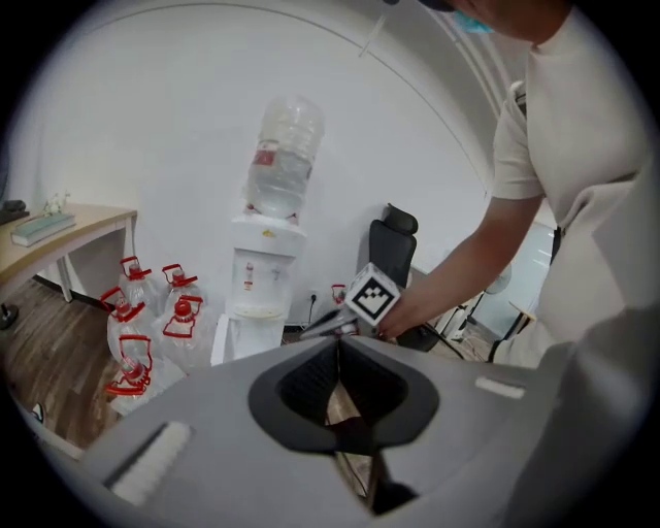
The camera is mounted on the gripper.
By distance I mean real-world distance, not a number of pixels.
Distance (point (300, 129), point (461, 307)): 224.4cm
farther object (point (423, 188) | point (236, 262)): Point (423, 188)
point (461, 307) range from camera: 152.5cm
depth difference (point (444, 159) farther than point (300, 129)): 60.8cm
viewer distance to point (238, 164): 61.1cm
point (319, 198) observed depth: 85.0cm
